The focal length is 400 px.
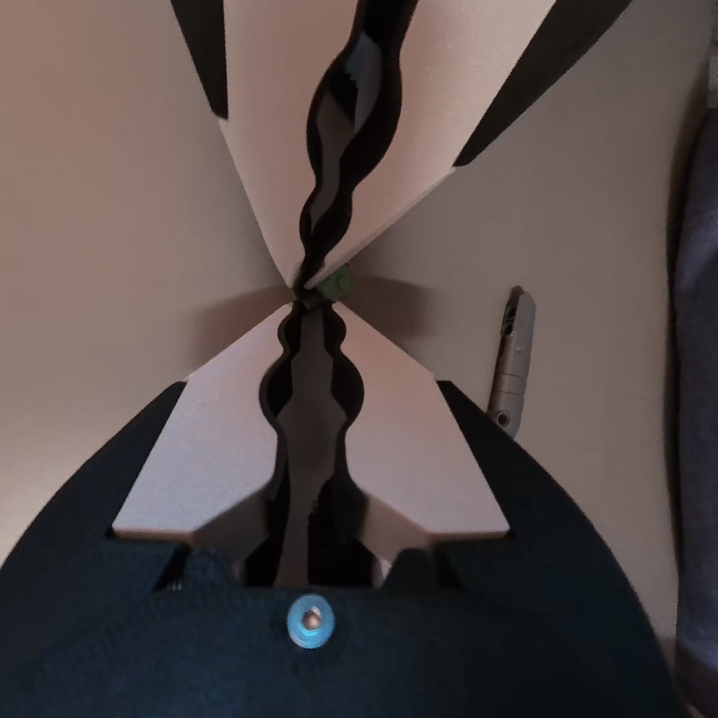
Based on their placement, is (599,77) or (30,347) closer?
(30,347)

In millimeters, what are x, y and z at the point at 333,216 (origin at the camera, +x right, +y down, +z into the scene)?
(-9, -44, 120)

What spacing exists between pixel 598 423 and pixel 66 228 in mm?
248

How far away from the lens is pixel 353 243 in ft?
0.38

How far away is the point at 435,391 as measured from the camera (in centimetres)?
9.5

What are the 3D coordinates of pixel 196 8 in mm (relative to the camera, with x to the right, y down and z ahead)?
(-30, -64, 67)

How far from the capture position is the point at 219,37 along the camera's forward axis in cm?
7.1

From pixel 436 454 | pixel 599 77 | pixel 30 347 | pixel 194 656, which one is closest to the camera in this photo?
pixel 194 656

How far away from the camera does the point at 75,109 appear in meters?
0.12

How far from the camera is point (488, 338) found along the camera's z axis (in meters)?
0.19

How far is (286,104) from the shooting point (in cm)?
8.3

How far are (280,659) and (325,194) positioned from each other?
0.493 feet

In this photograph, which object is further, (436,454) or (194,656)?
(436,454)

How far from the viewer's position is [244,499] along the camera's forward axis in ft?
0.22

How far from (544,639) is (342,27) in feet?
0.34

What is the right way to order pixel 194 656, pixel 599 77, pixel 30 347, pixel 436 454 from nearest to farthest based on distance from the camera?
pixel 194 656 < pixel 436 454 < pixel 30 347 < pixel 599 77

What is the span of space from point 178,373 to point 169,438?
0.07 m

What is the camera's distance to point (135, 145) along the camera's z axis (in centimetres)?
12.8

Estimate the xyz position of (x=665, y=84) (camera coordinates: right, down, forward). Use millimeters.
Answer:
(163, -150, 231)

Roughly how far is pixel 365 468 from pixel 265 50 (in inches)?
3.28

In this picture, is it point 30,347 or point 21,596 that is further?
point 30,347

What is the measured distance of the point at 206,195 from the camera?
0.455 ft
